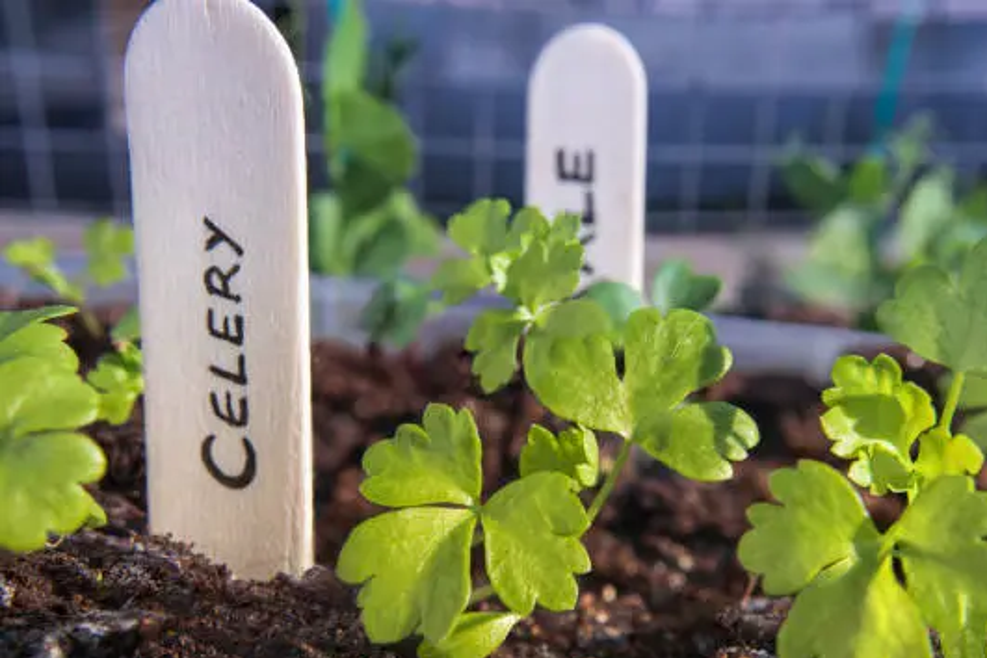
estimated 3D distance, the green seedling leaf near <874, 595> to the wooden plant label near <592, 145> (inches) = 4.6
the wooden plant label near <592, 145>-the green seedling leaf near <874, 595> closer to camera = green seedling leaf
the wooden plant label near <592, 145> width (inches) = 0.7
sensor-to-young sprout near <937, 484> distance (inches) = 6.7
